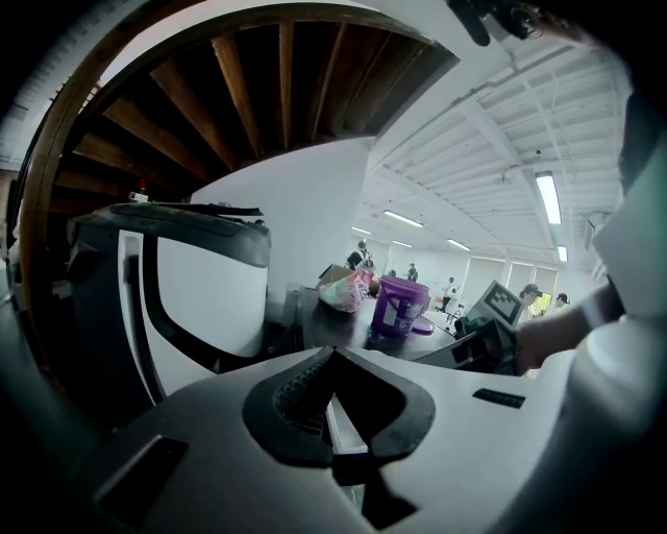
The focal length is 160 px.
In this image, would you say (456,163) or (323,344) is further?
(456,163)

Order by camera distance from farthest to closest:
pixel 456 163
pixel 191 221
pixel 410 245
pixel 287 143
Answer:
pixel 410 245, pixel 456 163, pixel 287 143, pixel 191 221

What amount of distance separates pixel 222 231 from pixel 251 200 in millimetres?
1290

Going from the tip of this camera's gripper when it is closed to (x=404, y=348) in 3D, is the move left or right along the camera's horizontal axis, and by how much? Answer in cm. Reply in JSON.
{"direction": "right", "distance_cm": 19.2}

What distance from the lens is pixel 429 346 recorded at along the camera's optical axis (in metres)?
0.415

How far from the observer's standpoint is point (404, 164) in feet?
6.588

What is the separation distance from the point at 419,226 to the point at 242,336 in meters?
5.052

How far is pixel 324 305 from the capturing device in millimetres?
586

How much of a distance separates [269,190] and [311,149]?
1.988 ft

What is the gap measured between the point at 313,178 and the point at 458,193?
2575 millimetres

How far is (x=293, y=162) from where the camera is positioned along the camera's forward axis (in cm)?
138.1

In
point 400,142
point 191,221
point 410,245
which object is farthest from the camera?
point 410,245

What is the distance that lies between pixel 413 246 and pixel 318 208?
4641 millimetres

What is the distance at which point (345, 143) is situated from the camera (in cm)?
146.7

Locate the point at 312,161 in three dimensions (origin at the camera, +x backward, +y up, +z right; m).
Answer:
(-1.426, 1.100, -0.197)

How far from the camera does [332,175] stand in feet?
4.998

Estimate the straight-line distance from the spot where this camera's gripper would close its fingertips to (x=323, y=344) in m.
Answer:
0.244

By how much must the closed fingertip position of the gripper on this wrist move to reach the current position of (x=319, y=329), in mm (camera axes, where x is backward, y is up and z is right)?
(-286, -105, -39)

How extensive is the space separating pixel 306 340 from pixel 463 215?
401.5cm

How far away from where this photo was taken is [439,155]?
155.8 cm

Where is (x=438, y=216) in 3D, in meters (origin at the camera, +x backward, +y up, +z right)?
(-3.287, 1.262, 2.577)

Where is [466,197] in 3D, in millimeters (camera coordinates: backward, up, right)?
(-2202, 1289, 2446)

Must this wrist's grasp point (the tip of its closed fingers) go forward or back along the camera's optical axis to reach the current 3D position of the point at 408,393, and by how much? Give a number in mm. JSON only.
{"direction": "back", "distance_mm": 61}

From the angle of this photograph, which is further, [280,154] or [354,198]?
[354,198]

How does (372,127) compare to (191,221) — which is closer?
(191,221)

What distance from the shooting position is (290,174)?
1406 millimetres

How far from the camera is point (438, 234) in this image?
14.558 feet
